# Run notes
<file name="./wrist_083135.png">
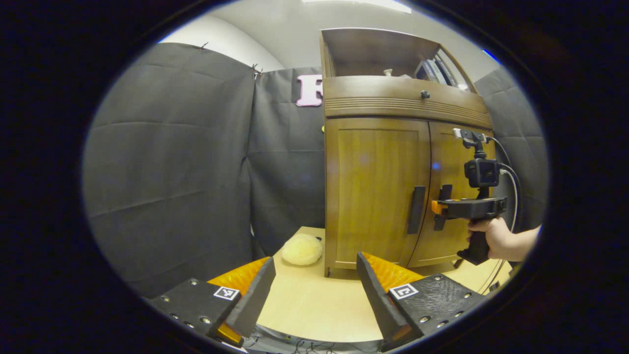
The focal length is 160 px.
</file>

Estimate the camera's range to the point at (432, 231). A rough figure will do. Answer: around 335 millimeters
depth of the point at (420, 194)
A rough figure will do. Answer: around 330 millimeters
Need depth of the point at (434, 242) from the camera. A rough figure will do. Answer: around 332 millimeters
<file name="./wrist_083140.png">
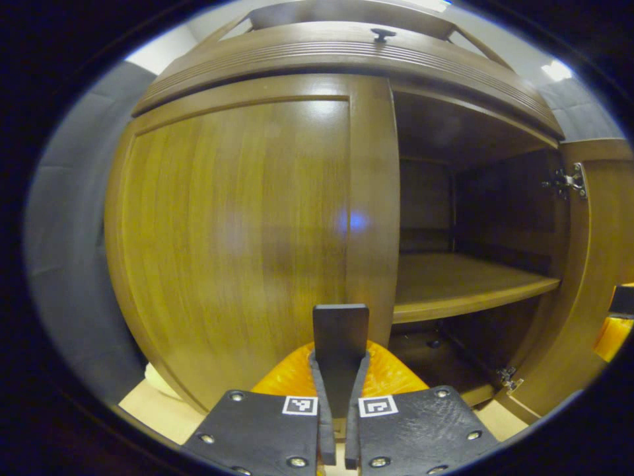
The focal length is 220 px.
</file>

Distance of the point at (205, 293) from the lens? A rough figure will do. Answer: around 150 millimeters
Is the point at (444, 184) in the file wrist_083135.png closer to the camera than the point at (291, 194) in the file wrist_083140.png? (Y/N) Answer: N
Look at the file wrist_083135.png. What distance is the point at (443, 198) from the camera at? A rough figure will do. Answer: around 300 millimeters
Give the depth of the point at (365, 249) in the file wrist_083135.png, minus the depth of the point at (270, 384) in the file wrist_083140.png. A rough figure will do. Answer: 328 millimeters
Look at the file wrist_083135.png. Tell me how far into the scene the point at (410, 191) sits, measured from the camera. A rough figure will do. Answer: around 350 millimeters
